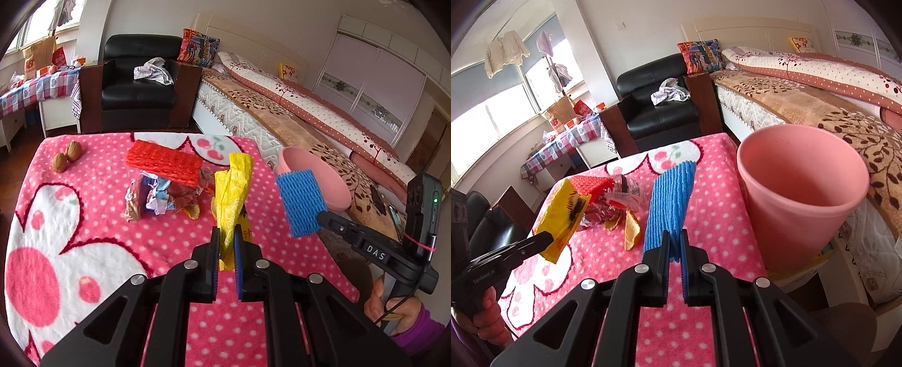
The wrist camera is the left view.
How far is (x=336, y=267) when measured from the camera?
0.22m

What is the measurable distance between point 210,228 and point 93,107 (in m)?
1.24

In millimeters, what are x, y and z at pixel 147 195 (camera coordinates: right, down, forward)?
(-105, 12, 212)

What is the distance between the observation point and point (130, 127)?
3.655ft

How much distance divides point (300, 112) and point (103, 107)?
4.076 feet

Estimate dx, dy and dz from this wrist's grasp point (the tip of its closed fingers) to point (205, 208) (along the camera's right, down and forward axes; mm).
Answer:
(-30, -2, 125)

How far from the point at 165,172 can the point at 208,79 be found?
1.15m

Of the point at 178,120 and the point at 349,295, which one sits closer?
the point at 349,295

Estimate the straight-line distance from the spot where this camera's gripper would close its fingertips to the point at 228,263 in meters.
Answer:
0.03

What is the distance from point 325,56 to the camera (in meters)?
2.01

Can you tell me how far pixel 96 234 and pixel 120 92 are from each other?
3.779 ft

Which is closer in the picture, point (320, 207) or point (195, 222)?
point (320, 207)

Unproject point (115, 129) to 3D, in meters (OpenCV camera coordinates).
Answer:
(-0.829, -0.423, 1.053)

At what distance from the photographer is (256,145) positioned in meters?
0.42

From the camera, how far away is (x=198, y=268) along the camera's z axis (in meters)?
0.07

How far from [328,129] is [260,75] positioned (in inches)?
26.33

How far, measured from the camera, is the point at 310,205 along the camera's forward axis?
20.2 centimetres

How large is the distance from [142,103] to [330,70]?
299.0 cm

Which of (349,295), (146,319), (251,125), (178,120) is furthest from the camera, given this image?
(178,120)

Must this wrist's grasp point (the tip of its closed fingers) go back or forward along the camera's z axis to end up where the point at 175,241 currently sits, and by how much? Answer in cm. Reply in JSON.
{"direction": "forward", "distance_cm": 7.1}

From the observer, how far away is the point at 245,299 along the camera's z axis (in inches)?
2.52

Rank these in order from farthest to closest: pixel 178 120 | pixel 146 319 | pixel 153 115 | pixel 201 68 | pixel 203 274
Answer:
pixel 178 120, pixel 153 115, pixel 201 68, pixel 203 274, pixel 146 319

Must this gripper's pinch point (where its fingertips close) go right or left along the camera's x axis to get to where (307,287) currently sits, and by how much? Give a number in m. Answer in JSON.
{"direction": "right", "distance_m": 0.035}

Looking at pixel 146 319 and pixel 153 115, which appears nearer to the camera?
pixel 146 319

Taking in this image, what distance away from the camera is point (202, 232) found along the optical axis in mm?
224

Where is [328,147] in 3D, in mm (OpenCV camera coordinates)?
(428, -163, 625)

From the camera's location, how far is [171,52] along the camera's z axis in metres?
1.17
